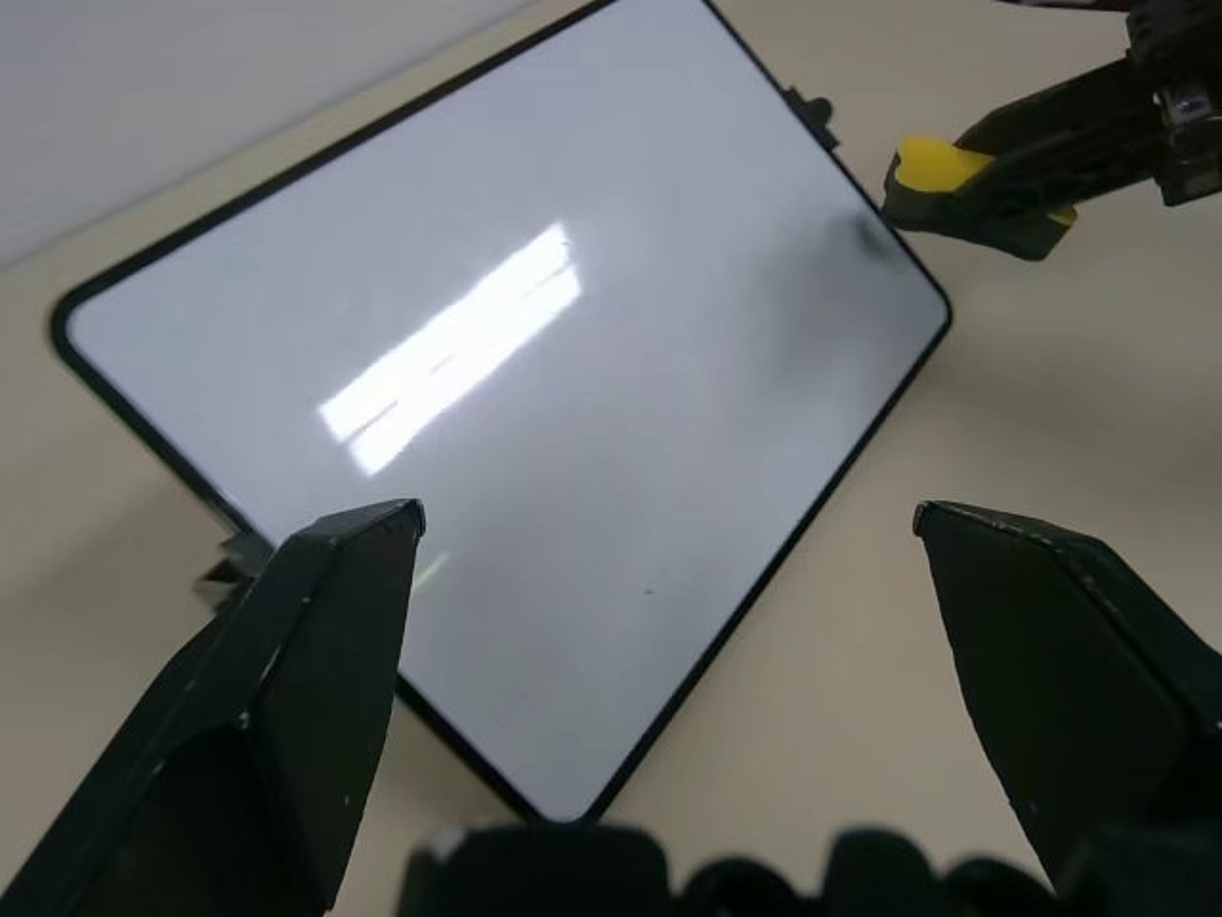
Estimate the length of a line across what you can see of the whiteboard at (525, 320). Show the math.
Real size ≈ 19.5 cm
Edge pixels: (345, 141), (772, 565)
Size in the image = √((772 − 345)² + (565 − 141)²) = 602 px
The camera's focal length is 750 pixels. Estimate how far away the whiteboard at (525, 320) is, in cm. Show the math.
Distance from the camera = focal length × real size ÷ size in the image = 750 × 19.5 ÷ 602 = 24.3 cm
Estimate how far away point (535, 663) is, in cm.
21.7
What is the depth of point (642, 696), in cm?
22.7
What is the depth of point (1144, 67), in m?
0.227
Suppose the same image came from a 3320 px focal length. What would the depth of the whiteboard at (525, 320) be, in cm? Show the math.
Distance from the camera = focal length × real size ÷ size in the image = 3320 × 19.5 ÷ 602 = 107.5 cm
